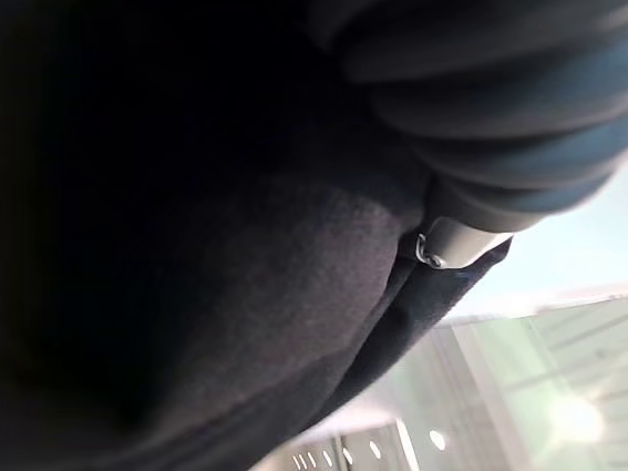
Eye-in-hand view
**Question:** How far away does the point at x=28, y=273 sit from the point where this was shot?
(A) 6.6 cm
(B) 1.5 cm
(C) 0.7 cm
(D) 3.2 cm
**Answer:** A

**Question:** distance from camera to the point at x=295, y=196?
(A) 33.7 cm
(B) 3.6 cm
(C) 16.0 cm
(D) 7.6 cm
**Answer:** D

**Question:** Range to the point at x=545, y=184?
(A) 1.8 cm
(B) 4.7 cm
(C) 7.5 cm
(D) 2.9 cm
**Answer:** C

